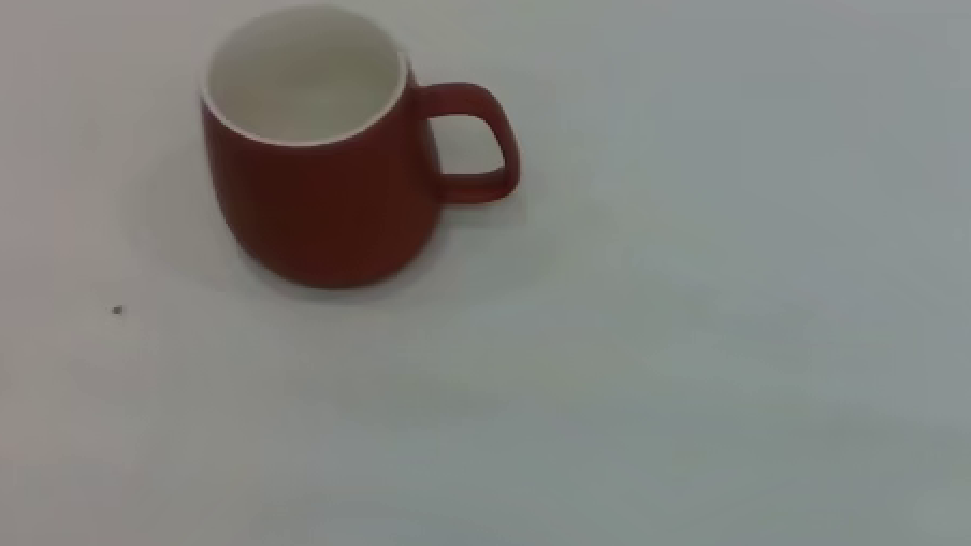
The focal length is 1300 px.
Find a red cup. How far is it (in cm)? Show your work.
Pixel: (331, 188)
Edge pixels: (223, 215), (416, 82)
Size in pixels = √((416 - 223)² + (215 - 82)²) = 234 px
Physical size ≈ 9.5 cm
Distance = focal length · physical size / size in pixels = 1300 · 9.5 / 234 = 52.8 cm
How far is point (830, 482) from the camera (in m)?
0.519
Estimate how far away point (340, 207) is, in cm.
49.8
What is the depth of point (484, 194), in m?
0.564
